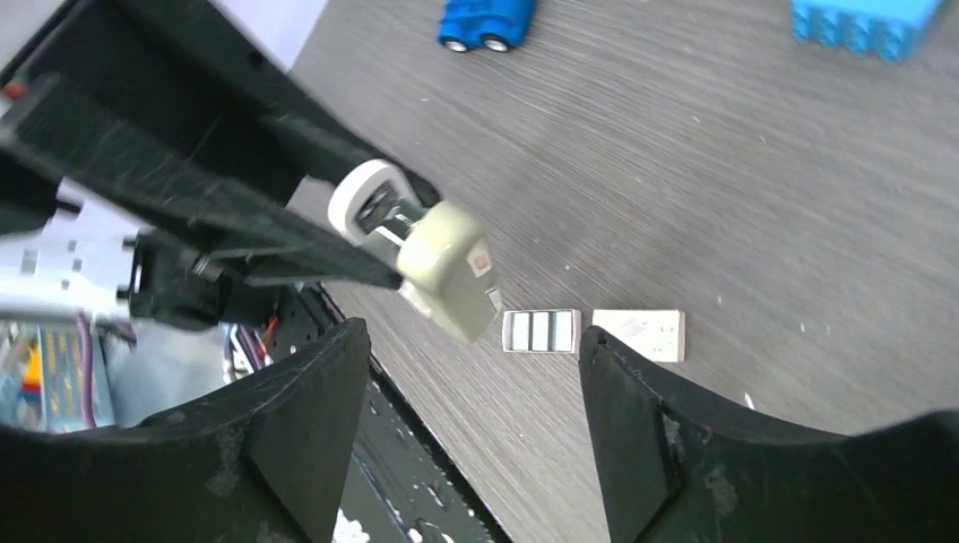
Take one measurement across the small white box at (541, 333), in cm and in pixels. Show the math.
Real size ≈ 2.9 cm
Edge pixels: (541, 310), (541, 352)
Size in pixels = 352 − 310 = 42 px
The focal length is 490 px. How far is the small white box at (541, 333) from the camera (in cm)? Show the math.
Depth = focal length × real size / size in pixels = 490 × 2.9 / 42 = 33.8 cm
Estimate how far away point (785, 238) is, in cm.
27.8
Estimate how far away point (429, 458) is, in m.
0.390
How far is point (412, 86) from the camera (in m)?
0.486
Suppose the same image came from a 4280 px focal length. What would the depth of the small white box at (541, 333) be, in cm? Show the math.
Depth = focal length × real size / size in pixels = 4280 × 2.9 / 42 = 295.5 cm
